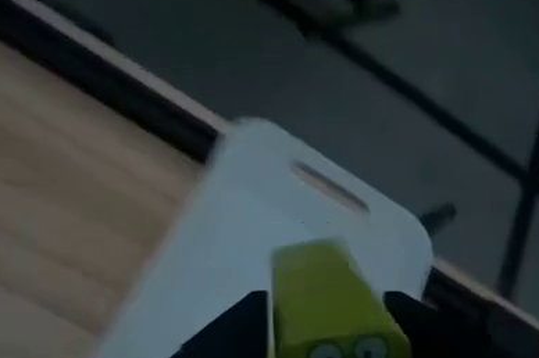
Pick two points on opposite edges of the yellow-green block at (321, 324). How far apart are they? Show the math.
Real size ~ 2.2 cm
Edge pixels: (274, 332), (389, 314)
Size in pixels = sqrt((389 - 274)**2 + (332 - 314)**2) = 116 px
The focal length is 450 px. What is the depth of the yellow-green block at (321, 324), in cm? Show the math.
Distance from the camera = focal length * real size / size in pixels = 450 * 2.2 / 116 = 8.5 cm
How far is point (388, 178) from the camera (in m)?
1.451
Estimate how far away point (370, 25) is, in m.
1.609
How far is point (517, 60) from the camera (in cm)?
184.8
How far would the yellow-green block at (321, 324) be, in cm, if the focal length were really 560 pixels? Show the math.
Distance from the camera = focal length * real size / size in pixels = 560 * 2.2 / 116 = 10.6 cm
